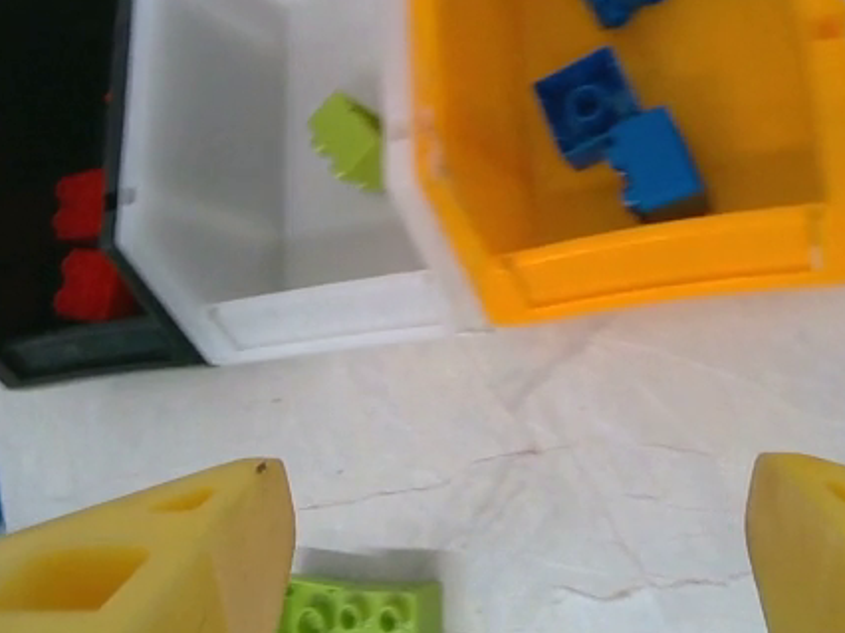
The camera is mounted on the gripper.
- State whether the lime green brick near (344, 628) lies to the right or left of the black rectangular open-top plastic bin near (30, 86) as seen in the image.
= right
- Would the gripper fingertips undershoot the lime green brick near (344, 628) given a forward move of 20 centimeters? Reply YES or NO.
= NO
- The lime green brick near (344, 628) is fixed in place; which horizontal direction should the orange-yellow bin near (744, 52) be shifted to reach it?
= left
- To be placed on the black rectangular open-top plastic bin near (30, 86), does the lime green brick near (344, 628) have to go down or up in the frame?
= up
